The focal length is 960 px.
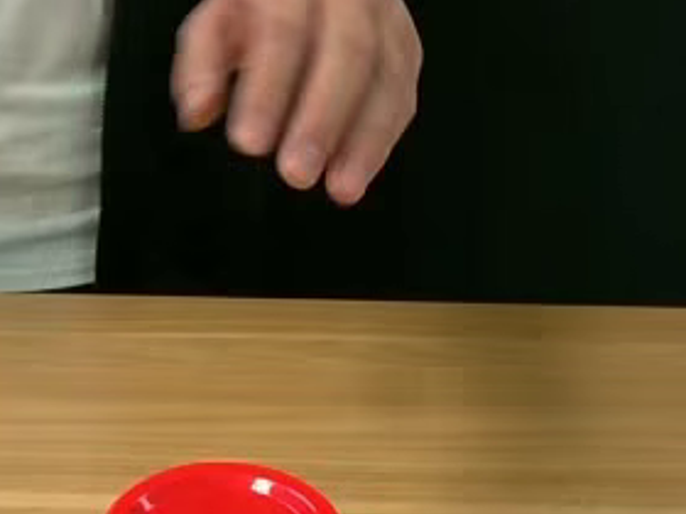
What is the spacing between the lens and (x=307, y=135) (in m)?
0.361

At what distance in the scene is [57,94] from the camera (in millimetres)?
624

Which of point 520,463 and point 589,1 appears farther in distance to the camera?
point 589,1

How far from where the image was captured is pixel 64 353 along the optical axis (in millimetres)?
551

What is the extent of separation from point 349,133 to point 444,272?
1.852ft

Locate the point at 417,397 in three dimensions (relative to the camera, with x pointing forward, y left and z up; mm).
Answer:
(535, -40, -78)

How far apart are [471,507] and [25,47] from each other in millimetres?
402

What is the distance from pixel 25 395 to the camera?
502mm

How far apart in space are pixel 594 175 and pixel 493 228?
102 mm

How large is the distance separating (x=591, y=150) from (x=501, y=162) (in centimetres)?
8.3

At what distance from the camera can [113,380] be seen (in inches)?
20.75

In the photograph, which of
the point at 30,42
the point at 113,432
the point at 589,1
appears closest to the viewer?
the point at 113,432

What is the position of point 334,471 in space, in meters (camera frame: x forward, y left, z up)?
(0.462, 0.005, -0.103)

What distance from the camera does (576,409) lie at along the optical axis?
1.750 ft

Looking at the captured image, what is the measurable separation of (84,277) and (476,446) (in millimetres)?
324

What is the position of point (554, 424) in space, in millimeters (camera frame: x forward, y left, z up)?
(518, -109, -88)

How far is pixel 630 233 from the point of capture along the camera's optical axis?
94.2 centimetres

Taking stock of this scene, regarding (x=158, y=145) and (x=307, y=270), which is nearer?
(x=158, y=145)

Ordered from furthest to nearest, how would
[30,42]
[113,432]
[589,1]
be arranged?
[589,1] → [30,42] → [113,432]

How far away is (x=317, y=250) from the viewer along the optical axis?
89.1cm

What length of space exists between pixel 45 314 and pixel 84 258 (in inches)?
3.29

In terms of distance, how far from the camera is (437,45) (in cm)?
84.6

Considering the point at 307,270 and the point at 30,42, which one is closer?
the point at 30,42
